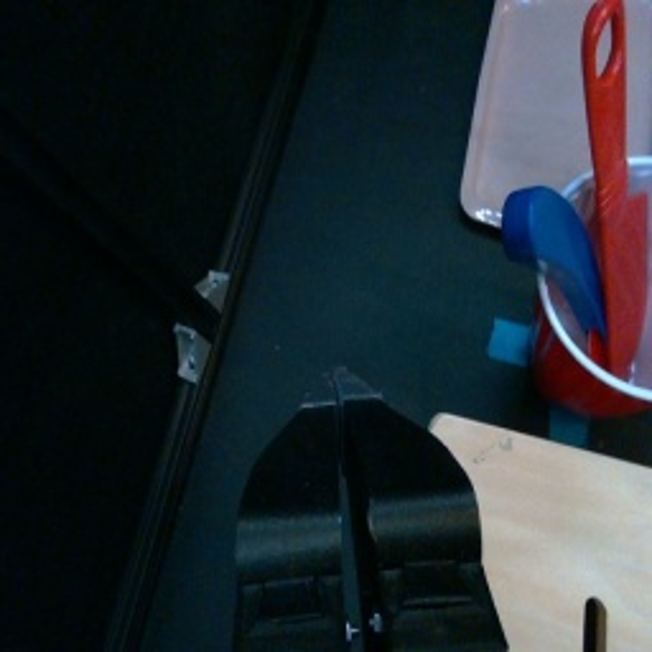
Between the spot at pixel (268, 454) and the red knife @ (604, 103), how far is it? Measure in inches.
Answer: 7
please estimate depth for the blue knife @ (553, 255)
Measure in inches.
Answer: 7
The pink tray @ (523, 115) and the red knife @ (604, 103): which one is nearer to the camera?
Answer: red knife
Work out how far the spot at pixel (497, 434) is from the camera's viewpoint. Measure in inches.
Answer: 7
